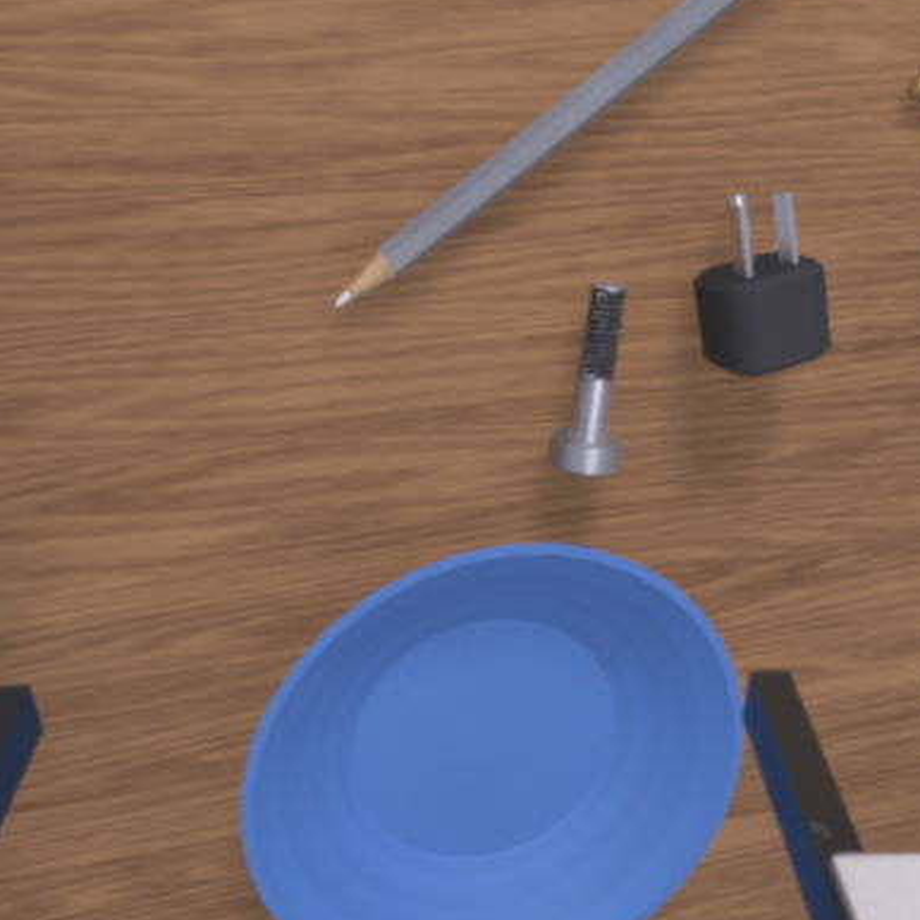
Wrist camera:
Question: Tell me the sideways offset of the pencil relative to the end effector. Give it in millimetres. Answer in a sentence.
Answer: It's 39 millimeters right.

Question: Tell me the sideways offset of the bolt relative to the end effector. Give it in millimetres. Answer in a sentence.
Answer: It's 46 millimeters right.

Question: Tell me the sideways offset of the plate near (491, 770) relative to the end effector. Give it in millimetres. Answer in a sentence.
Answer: It's 21 millimeters right.

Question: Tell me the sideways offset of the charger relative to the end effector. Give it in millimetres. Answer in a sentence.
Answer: It's 85 millimeters right.

